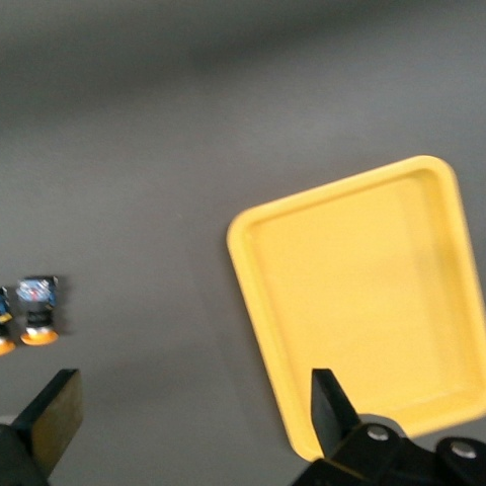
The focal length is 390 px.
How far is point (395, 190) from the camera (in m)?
0.467
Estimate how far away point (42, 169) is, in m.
0.463
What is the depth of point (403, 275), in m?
0.482
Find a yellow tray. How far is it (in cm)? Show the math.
Location: (354, 267)
Endpoints: (259, 346), (476, 277)
Size in the image = sqrt((476 - 259)^2 + (346 - 277)^2) = 228 px
Physical size: about 26.8 cm
Distance = focal length * physical size / size in the image = 390 * 26.8 / 228 = 45.8 cm
